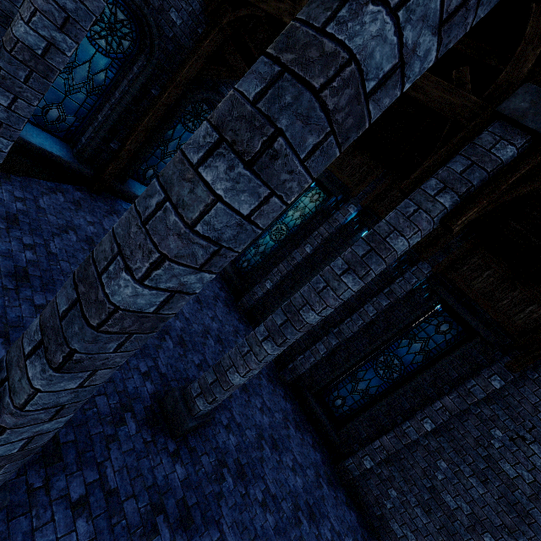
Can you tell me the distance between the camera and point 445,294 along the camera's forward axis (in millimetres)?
7441

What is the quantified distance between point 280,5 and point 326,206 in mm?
5486

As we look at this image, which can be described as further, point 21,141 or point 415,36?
point 21,141

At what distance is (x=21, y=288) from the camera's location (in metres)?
4.54

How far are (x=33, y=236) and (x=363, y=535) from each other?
10299 mm

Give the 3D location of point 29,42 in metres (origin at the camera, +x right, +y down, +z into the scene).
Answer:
(-2.88, -2.72, 3.22)

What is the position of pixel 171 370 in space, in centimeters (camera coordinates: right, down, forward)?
(-211, 213, 575)

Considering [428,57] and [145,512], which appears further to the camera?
[145,512]

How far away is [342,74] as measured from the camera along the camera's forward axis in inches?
44.6

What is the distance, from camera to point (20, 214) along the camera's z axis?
5617 mm

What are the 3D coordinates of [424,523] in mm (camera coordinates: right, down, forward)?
(3805, 6244, 6672)

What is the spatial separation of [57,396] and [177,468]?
360cm

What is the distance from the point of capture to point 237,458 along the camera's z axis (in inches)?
215

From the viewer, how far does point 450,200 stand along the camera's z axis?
3.54 m

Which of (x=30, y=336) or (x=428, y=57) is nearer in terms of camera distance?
(x=428, y=57)

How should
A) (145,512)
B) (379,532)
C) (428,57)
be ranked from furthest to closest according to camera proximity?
(379,532) → (145,512) → (428,57)

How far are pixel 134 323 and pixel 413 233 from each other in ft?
11.6

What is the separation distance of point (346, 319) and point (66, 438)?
726 cm

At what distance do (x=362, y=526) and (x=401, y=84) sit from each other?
953 cm

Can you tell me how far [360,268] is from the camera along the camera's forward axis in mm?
3885

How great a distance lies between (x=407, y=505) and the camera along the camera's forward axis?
690 cm

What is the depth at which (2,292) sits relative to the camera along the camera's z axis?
4.27 m

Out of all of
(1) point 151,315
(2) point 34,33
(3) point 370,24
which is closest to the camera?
(3) point 370,24
